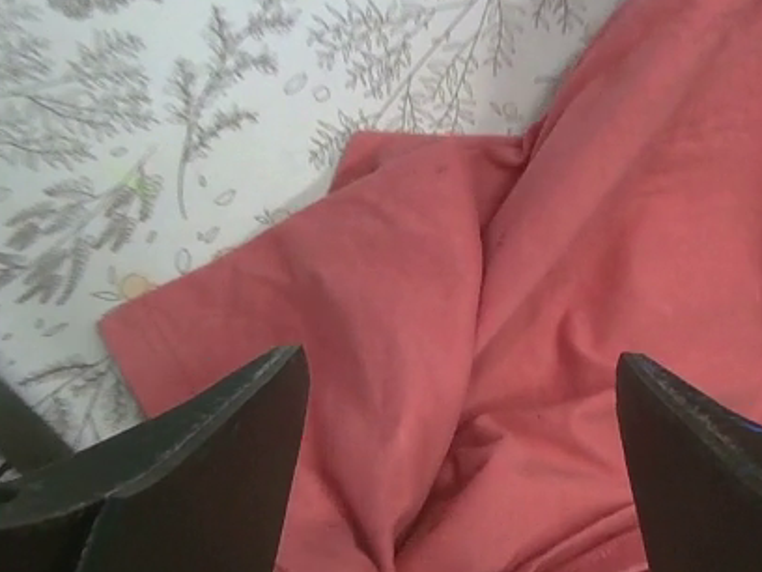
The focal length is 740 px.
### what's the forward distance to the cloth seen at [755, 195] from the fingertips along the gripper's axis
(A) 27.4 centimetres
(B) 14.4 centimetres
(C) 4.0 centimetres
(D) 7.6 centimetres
B

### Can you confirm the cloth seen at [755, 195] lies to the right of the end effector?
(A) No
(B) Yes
B

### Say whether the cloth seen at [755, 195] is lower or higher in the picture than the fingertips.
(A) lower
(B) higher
B

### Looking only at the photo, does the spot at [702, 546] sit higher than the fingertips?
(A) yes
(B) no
B

